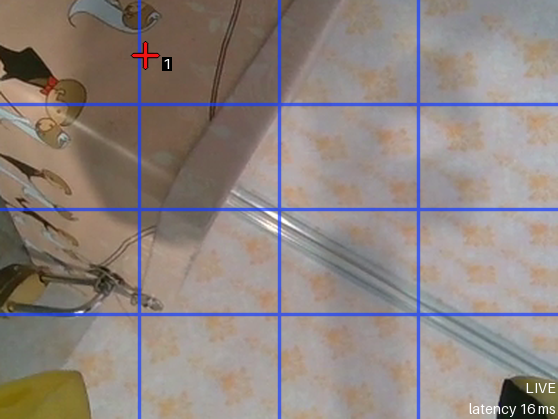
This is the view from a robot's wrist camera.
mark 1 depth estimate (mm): 159
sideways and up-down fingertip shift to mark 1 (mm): left by 43 / up by 39
